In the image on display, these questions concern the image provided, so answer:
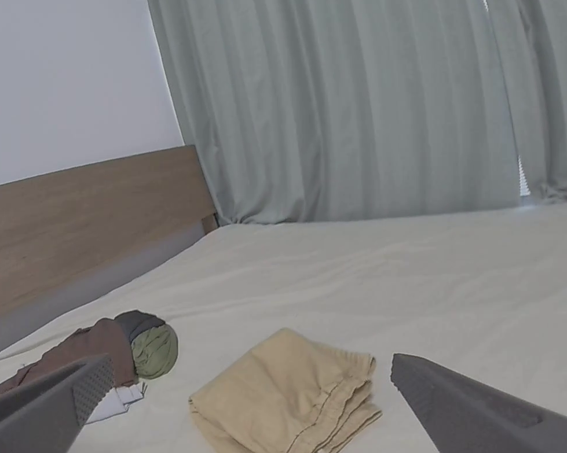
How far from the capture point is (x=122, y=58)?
1.199 meters

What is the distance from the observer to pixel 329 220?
1376 mm

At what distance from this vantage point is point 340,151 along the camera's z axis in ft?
4.114

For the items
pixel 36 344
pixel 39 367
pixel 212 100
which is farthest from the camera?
pixel 212 100

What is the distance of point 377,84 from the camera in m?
1.068

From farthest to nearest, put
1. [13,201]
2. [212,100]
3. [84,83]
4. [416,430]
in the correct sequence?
[212,100]
[84,83]
[13,201]
[416,430]

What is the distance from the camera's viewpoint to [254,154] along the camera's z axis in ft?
4.679

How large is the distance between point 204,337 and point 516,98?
1258 millimetres

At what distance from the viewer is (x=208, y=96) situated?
140.1 centimetres

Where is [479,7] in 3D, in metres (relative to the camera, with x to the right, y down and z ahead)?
(0.713, -0.748, 0.804)

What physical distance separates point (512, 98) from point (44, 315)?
1808 millimetres

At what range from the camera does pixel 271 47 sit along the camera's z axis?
120.1cm

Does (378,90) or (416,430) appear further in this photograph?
(378,90)

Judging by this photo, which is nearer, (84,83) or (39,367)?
(39,367)

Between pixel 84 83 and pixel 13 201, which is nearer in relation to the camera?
pixel 13 201

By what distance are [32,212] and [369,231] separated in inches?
47.85

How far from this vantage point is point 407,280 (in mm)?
722

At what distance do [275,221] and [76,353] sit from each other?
1.061 metres

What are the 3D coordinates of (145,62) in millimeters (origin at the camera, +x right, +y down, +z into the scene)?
(-703, -849, 1322)

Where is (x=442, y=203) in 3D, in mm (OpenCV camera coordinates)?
(644, -87, 1146)

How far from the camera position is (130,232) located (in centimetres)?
115.5

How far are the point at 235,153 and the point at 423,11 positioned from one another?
3.424 ft

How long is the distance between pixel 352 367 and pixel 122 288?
0.873 metres
